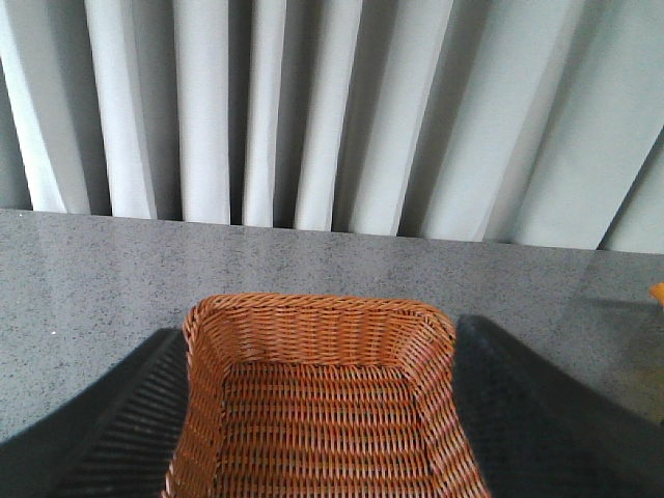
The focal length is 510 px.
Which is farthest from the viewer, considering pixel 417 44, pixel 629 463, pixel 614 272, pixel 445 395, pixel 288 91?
pixel 614 272

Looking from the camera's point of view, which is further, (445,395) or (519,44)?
(519,44)

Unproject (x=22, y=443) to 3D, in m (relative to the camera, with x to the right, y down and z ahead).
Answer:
(-0.043, 0.030, 0.070)

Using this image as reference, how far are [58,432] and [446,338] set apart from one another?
42.4cm

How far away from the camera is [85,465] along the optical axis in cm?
6.8

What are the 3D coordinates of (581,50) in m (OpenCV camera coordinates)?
(0.288, -0.203, 0.593)

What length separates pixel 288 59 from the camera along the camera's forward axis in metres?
0.584

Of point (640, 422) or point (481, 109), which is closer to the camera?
point (640, 422)

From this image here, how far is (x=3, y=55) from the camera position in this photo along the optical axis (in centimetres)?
53.0

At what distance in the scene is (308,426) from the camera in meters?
0.429

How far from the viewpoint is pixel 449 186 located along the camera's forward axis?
0.677 meters

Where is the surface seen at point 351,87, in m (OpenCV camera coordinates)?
(0.022, -0.164, 0.605)

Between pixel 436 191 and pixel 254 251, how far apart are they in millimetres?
257

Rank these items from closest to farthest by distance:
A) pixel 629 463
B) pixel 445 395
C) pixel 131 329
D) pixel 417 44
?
pixel 629 463 < pixel 445 395 < pixel 131 329 < pixel 417 44

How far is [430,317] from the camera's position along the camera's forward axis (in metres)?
0.484

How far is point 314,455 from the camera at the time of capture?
40.7 cm

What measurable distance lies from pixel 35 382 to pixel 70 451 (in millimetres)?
456

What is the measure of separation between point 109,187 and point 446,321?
44.8cm

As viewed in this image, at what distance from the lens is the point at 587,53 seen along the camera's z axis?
59.2 centimetres

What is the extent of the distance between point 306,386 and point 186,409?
0.371 meters

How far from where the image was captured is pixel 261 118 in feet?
1.972

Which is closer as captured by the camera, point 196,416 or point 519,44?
point 196,416

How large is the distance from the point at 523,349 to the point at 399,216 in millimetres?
615
